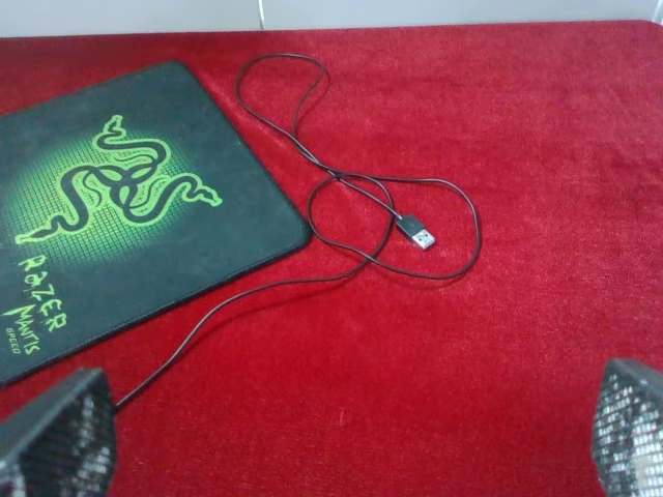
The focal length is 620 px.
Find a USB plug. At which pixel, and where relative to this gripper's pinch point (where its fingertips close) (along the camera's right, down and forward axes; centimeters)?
(421, 233), offset (6.3, -4.5, 33.9)

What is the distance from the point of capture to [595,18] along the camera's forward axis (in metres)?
0.637

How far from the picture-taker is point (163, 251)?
1.519ft

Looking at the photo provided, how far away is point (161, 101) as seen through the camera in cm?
57.9

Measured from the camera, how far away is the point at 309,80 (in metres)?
0.594

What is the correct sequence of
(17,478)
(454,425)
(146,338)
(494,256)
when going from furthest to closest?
(494,256) → (146,338) → (454,425) → (17,478)

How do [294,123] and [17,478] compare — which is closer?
[17,478]

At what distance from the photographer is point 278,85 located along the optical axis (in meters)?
0.591

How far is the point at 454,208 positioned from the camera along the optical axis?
479 millimetres

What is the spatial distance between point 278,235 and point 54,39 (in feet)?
1.244

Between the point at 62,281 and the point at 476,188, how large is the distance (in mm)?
316

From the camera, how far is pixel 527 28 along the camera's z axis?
2.068ft

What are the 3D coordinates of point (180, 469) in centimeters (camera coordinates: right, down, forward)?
(-8.6, 12.5, 36.3)

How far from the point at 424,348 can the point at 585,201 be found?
183 mm

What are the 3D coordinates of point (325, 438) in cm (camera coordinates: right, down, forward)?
(-0.2, 11.0, 36.9)

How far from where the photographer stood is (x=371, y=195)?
491 millimetres

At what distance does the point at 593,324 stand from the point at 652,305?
4.4cm

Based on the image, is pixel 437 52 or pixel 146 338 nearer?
pixel 146 338
